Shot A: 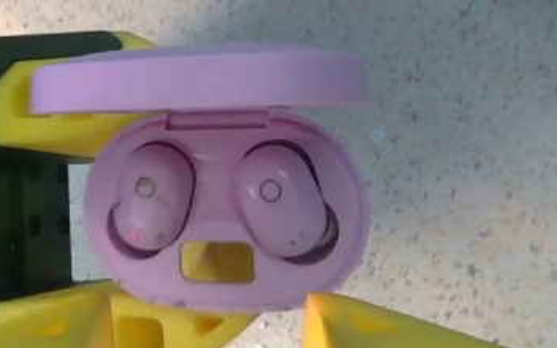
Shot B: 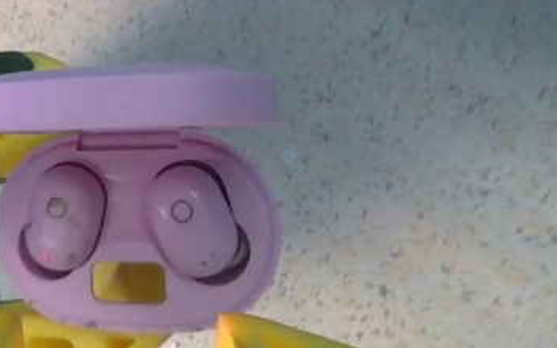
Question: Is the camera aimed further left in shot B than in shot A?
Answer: no

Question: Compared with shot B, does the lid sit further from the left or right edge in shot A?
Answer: left

